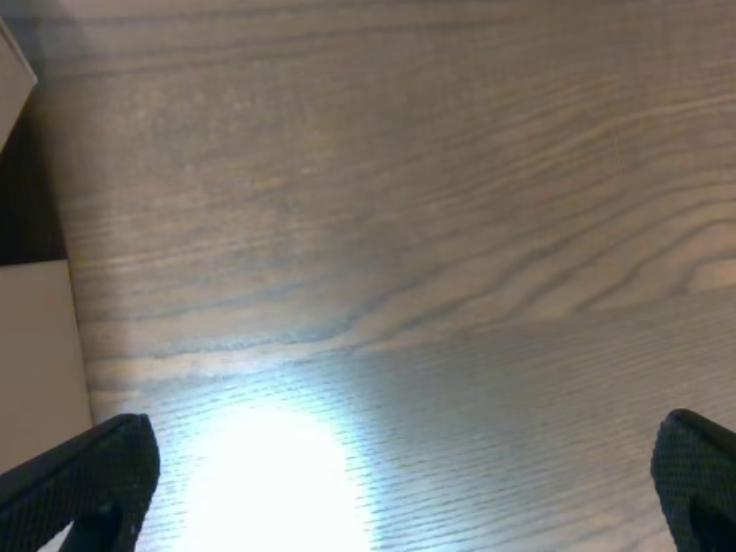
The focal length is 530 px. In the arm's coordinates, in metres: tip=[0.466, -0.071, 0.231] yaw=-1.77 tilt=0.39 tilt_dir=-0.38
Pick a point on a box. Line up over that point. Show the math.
Box: pixel (7, 409)
Going straight down, the gripper lands at: (376, 296)
Offset right in the image: about -0.186 m
Offset up in the image: about -0.049 m
Image right, in the arm's axes = (cos(yaw), sin(yaw)) = (cos(-1.77), sin(-1.77)) = (-0.198, -0.980)
Image up, in the arm's axes = (-sin(yaw), cos(yaw)) = (0.980, -0.198)
Move = offset right * image right + offset up * image up = -0.186 * (-0.198, -0.980) + (-0.049) * (0.980, -0.198) = (-0.011, 0.192) m
Goal = tip + move = (0.466, -0.071) + (-0.011, 0.192) = (0.455, 0.121) m
Length of the move = sqrt((-0.011)^2 + 0.192^2) = 0.192 m
Already lined up (within 0.02 m)? 0.192 >= 0.02, so no
